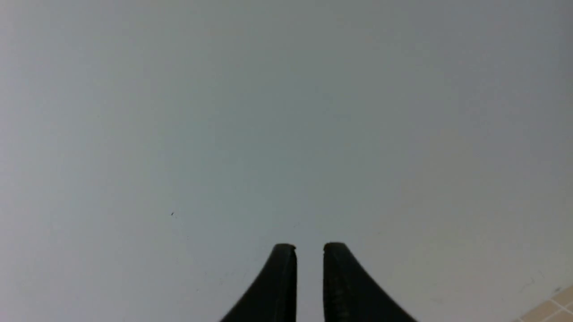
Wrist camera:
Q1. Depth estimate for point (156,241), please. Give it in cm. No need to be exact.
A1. 44

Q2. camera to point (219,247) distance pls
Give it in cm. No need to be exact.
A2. 45

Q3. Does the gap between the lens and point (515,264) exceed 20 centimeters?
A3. Yep.

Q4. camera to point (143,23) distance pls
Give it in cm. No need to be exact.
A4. 39

